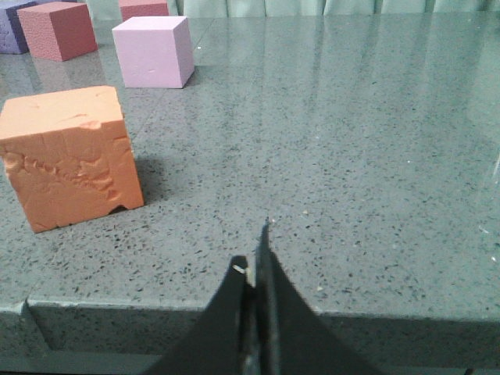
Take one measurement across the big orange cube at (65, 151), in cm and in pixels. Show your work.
Actual span ≈ 8.1 cm
Opposite edges: (51, 93), (83, 220)
Span in the image = sqrt((83 - 51)^2 + (220 - 93)^2) = 131 px
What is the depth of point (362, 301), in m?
0.175
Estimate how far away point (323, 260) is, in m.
0.196
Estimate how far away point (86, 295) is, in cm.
18.3
